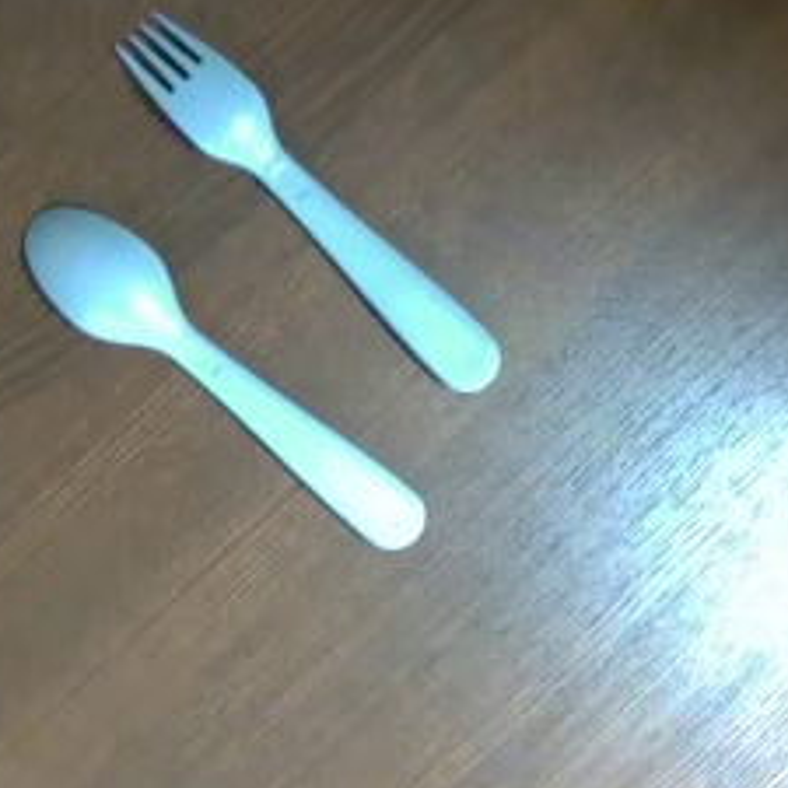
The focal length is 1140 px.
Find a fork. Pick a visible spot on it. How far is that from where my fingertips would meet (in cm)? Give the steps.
Where the fingertips would meet: at (271, 749), depth ≈ 9.5 cm
Fork: at (187, 75), depth ≈ 35.3 cm
Ahead = object depth - fingertip depth = 35.3 - 9.5 = 25.8 cm
Right of the fingertips ≈ -2.7 cm
Down from the fingertips ≈ -11.5 cm
Total distance = √(ahead² + right² + down²) = √(25.8² + (-2.7)² + (-11.5)²) = 28.4 cm
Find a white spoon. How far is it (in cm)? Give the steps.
Location: (99, 271)
Edges: (31, 221), (419, 532)
Size in the image = √((419 - 31)² + (532 - 221)²) = 497 px
True size ≈ 16.1 cm
Distance = focal length · true size / size in the image = 1140 · 16.1 / 497 = 36.9 cm
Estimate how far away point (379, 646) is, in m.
0.39
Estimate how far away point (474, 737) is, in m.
0.39
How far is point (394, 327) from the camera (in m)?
0.37
